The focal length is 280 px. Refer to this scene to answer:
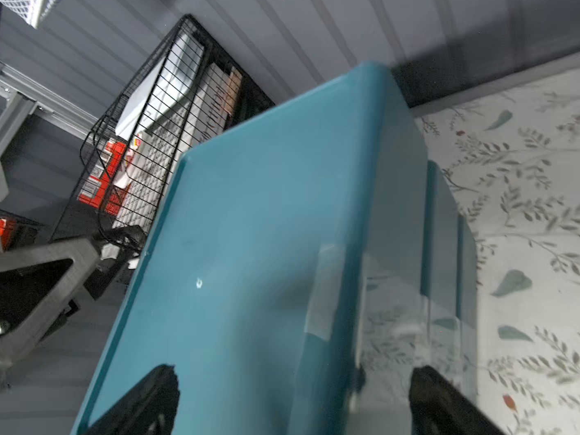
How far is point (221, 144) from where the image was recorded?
20.7 cm

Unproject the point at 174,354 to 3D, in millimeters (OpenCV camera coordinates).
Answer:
(-60, 67, 144)

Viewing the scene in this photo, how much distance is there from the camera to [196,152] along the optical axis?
0.229 metres

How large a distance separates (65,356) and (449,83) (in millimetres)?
833

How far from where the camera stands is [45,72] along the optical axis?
0.537 metres

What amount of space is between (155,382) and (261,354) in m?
0.038

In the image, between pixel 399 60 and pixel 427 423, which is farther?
pixel 399 60

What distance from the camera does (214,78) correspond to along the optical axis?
14.97 inches

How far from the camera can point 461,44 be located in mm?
303

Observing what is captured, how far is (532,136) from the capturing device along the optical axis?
27.1cm

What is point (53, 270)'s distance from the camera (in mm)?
186

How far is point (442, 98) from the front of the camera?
359 millimetres

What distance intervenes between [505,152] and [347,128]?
0.842 ft

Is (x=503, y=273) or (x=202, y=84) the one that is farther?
(x=202, y=84)

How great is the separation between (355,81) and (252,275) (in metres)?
0.098

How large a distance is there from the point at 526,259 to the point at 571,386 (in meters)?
0.092

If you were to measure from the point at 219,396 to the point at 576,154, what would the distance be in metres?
0.337

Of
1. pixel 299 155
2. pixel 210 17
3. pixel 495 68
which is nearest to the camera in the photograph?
pixel 299 155

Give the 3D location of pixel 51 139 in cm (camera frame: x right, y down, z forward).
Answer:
(-50.5, -15.3, 60.6)

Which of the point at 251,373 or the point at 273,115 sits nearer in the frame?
the point at 251,373

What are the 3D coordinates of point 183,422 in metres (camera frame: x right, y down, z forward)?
(-0.046, 0.083, 0.120)

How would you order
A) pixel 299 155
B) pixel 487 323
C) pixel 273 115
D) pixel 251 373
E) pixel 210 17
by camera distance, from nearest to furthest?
pixel 251 373 < pixel 299 155 < pixel 273 115 < pixel 487 323 < pixel 210 17

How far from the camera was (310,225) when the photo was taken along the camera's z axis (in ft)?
0.377
